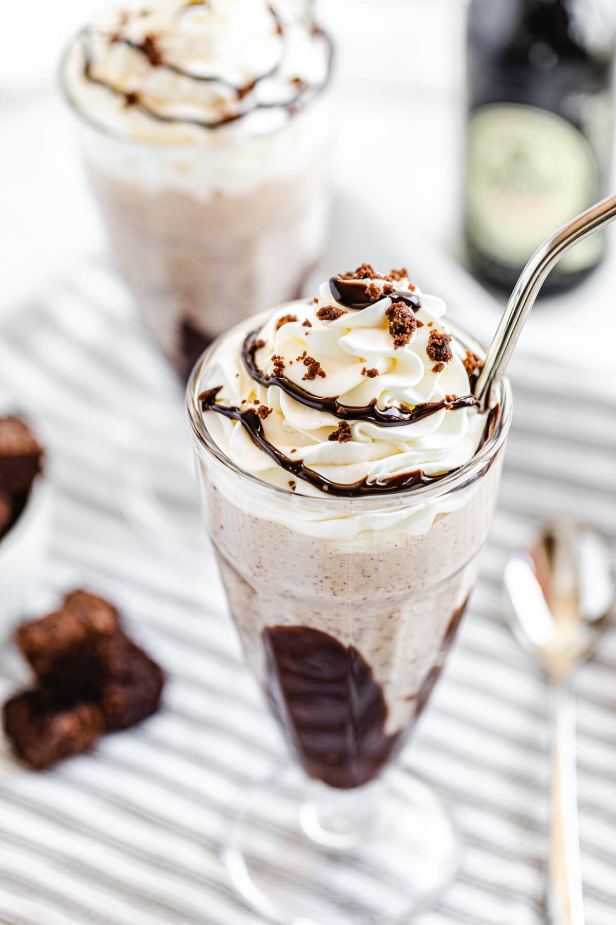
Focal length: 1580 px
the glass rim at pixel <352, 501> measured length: 3 inches
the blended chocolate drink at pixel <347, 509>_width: 3 inches
